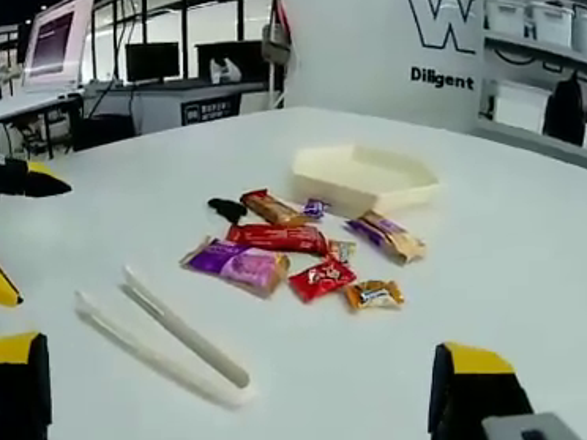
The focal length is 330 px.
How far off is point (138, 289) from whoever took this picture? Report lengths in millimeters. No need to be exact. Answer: 229 mm
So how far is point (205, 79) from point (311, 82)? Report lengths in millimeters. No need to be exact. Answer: 919 mm
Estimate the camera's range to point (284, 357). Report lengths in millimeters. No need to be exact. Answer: 193 mm
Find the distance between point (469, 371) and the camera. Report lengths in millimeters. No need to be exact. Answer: 80 mm
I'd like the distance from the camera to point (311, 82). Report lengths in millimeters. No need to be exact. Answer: 2685 mm
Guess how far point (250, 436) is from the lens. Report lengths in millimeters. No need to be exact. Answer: 142 mm
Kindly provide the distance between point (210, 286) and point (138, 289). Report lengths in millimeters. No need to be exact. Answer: 57 mm
